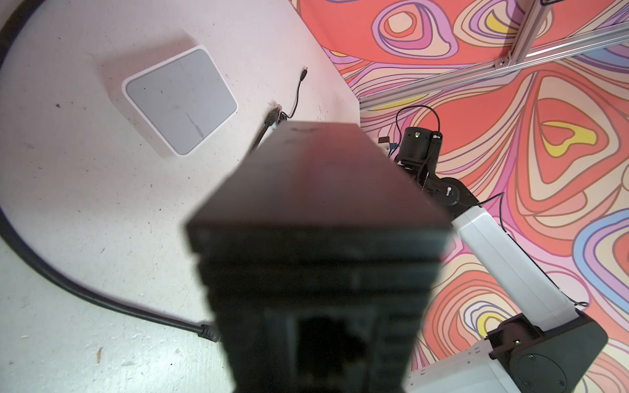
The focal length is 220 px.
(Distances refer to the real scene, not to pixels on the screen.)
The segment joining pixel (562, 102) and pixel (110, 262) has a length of 95 cm.
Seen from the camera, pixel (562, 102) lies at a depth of 58 cm.
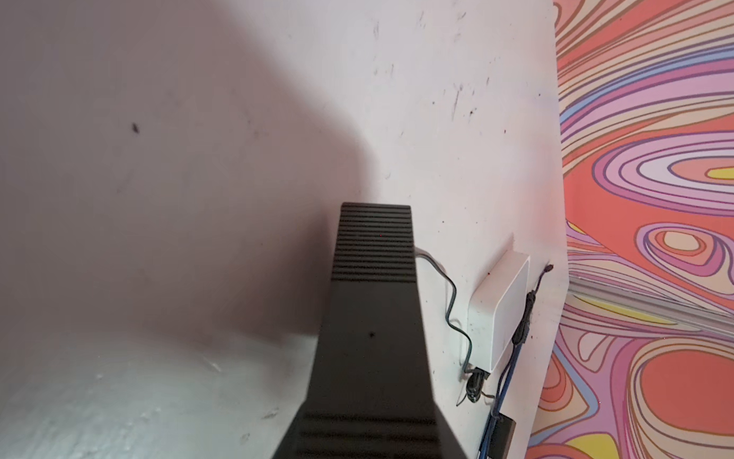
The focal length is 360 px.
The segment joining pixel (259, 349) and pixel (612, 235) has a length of 78 cm.
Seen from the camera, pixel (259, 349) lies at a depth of 13 cm.
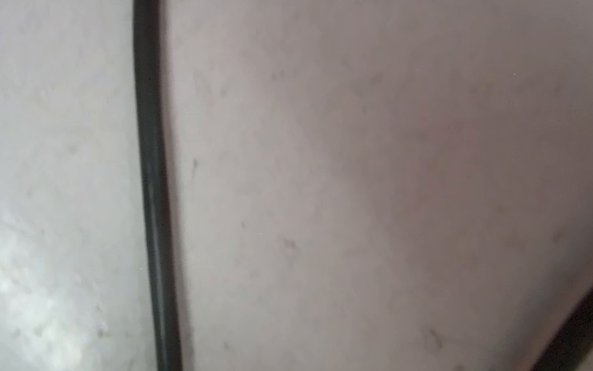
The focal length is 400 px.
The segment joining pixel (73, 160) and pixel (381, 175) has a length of 7 cm.
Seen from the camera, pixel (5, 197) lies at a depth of 8 cm.
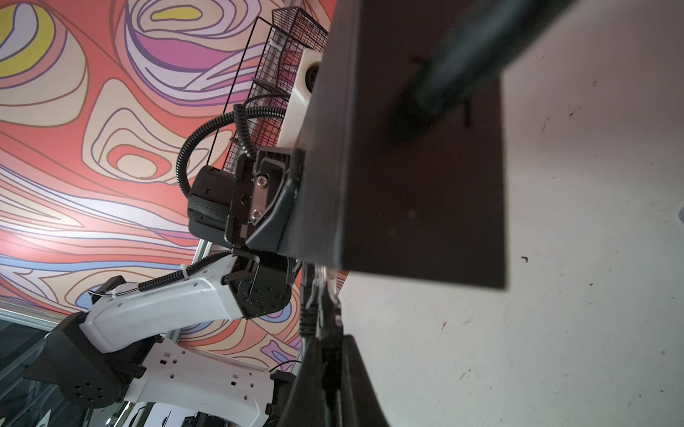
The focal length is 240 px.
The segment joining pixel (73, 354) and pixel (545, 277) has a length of 53 cm.
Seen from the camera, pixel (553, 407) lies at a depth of 19 cm.
